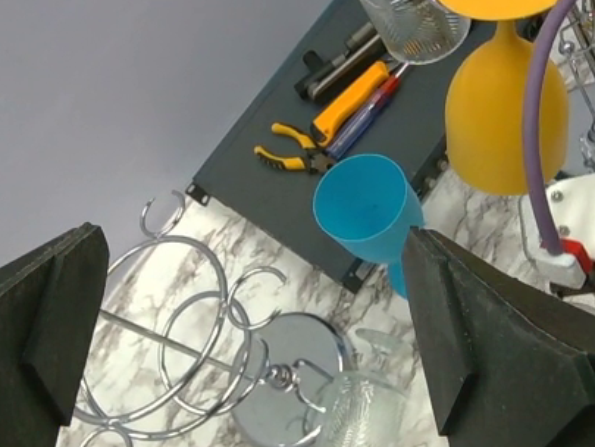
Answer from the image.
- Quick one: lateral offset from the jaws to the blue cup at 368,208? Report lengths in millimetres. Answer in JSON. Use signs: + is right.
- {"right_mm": 90}
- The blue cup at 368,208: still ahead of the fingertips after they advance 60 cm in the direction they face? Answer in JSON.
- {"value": false}
